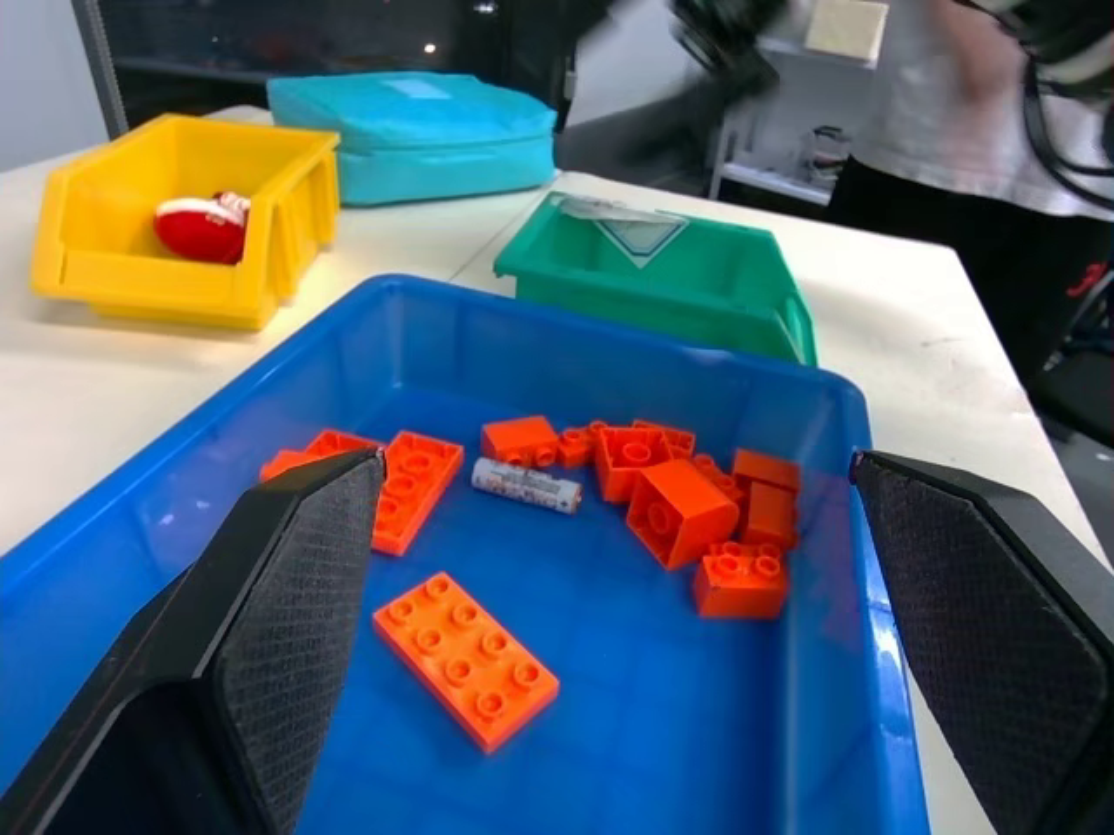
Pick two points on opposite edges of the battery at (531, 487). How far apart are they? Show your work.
Real size ≈ 4.7 cm
Opposite edges: (474, 472), (580, 500)
Apparent size = √((580 - 474)² + (500 - 472)²) = 110 px
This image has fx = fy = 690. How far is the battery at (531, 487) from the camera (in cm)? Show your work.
Depth = focal length · real size / apparent size = 690 · 4.7 / 110 = 29.5 cm
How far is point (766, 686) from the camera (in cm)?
23.5
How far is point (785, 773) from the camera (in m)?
0.206
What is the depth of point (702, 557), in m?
0.281
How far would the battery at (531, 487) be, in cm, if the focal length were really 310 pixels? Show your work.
Depth = focal length · real size / apparent size = 310 · 4.7 / 110 = 13.2 cm
